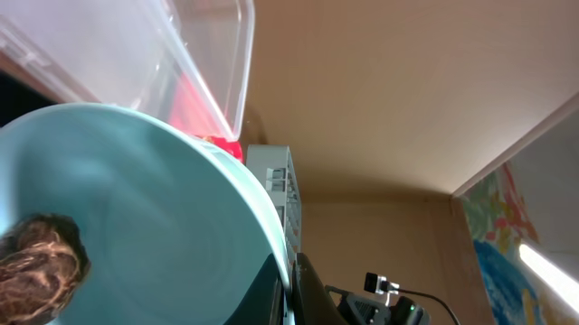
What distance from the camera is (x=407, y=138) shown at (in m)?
0.818

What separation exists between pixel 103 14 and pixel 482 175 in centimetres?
110.8

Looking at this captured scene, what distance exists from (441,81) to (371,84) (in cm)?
14.5

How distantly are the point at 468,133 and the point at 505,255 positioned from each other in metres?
1.985

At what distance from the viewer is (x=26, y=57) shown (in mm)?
174

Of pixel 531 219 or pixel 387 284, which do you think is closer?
pixel 387 284

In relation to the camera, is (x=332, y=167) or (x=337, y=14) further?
(x=332, y=167)

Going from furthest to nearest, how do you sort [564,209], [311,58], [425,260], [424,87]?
[564,209] > [425,260] > [424,87] > [311,58]

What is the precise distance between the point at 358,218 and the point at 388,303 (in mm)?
594

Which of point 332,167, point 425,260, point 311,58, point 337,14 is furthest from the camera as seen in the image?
point 425,260

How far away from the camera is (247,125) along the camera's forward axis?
0.721 metres

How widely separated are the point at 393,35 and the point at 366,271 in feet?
2.862

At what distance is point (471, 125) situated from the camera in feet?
2.472

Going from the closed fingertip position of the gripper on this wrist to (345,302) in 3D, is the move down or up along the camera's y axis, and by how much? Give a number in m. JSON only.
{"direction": "down", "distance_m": 0.259}

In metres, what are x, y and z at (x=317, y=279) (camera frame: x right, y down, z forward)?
(0.007, 0.029, 0.073)

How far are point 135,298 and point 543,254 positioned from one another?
112.91 inches

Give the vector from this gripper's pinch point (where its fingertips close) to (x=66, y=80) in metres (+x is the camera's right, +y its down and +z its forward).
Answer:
(-0.153, -0.091, 0.105)

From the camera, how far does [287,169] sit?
27.55 inches

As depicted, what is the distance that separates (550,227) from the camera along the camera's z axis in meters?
2.179

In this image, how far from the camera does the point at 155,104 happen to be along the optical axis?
30.6 cm

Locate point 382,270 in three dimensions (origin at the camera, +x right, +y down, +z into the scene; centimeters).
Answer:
(34.7, 40.4, 110.1)

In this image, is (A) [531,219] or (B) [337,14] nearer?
(B) [337,14]

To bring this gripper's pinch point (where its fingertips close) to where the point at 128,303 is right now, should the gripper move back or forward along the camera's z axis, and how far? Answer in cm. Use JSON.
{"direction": "forward", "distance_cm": 3.2}

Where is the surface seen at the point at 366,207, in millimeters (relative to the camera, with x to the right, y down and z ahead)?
(319, 183, 1222)

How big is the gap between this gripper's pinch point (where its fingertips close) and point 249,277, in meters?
0.028

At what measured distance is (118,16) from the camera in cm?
25.4

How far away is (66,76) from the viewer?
199 millimetres
